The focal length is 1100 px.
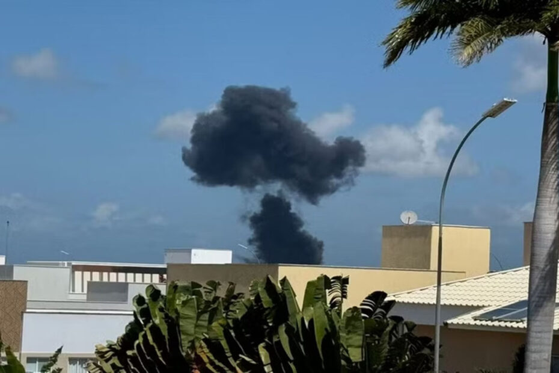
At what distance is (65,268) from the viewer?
219ft

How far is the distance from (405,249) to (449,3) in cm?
2781

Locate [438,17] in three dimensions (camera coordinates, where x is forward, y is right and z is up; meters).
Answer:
(23.33, 3.38, 3.59)

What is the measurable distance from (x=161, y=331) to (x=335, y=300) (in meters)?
5.93

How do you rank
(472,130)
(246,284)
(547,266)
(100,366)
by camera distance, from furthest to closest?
1. (246,284)
2. (100,366)
3. (472,130)
4. (547,266)

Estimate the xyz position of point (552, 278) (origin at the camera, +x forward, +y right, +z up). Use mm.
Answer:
(21641, 5389, -1820)

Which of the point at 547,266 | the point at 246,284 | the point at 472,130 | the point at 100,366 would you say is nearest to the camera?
the point at 547,266

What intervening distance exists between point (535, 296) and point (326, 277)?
18.3ft

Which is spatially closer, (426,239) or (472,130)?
(472,130)

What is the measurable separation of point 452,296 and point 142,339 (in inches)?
474

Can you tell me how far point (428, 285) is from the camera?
156ft

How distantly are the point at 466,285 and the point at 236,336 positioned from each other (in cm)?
1538

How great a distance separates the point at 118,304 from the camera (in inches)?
2334

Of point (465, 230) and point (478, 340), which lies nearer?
point (478, 340)

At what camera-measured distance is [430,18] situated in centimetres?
2342

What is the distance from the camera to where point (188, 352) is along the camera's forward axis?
93.0 feet

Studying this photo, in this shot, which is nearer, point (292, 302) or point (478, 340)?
point (292, 302)

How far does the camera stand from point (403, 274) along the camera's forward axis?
4747 cm

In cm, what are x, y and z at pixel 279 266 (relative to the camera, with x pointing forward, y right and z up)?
(4291, 1, -314)

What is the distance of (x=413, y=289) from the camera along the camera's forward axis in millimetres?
44625

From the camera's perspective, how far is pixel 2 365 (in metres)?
22.0

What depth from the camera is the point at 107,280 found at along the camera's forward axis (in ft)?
247

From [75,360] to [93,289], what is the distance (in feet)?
56.6
